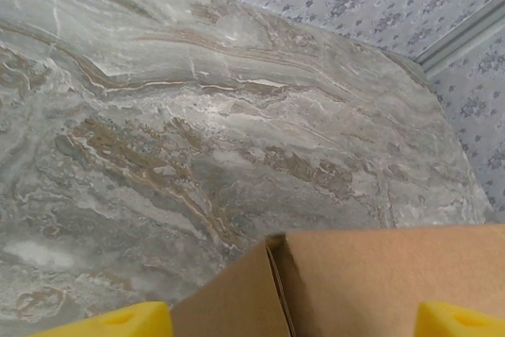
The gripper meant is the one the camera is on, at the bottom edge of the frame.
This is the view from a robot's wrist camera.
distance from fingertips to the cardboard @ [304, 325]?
0.009 m
